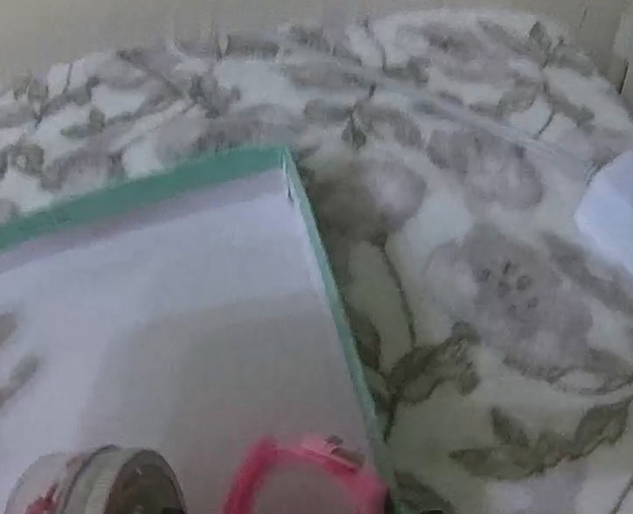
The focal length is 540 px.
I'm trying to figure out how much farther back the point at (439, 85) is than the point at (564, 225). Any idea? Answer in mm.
Approximately 67 millimetres.

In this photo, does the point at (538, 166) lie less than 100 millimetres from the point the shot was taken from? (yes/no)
No.

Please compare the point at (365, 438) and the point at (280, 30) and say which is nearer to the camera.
The point at (365, 438) is in front.

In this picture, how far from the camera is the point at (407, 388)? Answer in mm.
About 198 millimetres from the camera.

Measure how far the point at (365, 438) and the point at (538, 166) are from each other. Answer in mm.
I get 176 millimetres.

